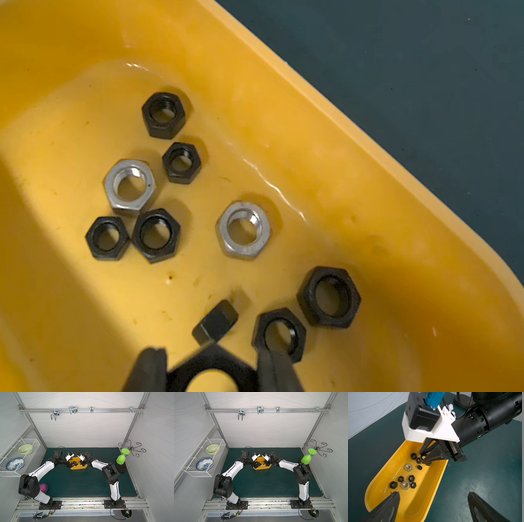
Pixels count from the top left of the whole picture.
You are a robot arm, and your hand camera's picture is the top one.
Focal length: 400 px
Estimate the distance between the camera and the spot at (267, 193).
A) 5.6 cm
B) 11.0 cm
C) 42.9 cm
D) 21.7 cm
Answer: D)
The spot at (301, 29) vs the spot at (429, 221), which is nearer the lens?
A) the spot at (429, 221)
B) the spot at (301, 29)
Answer: A)
From the camera's point of view, is the spot at (253, 377) more than 20 cm away?
A) Yes
B) No
Answer: B)
Find the depth of the spot at (72, 351).
A) 29.2 cm
B) 10.6 cm
C) 48.5 cm
D) 17.5 cm
Answer: D)
